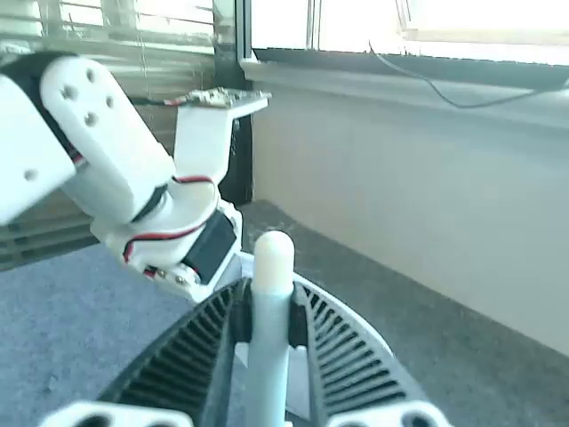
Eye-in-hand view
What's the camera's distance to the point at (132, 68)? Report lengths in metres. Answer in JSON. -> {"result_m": 0.672}
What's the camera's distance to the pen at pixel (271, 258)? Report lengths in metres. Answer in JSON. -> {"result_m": 0.118}
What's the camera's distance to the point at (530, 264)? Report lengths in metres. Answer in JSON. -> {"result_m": 0.465}
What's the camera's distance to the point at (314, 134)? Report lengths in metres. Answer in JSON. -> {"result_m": 0.683}
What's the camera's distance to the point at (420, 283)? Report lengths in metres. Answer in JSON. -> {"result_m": 0.590}
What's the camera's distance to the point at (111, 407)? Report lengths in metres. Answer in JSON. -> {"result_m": 0.072}
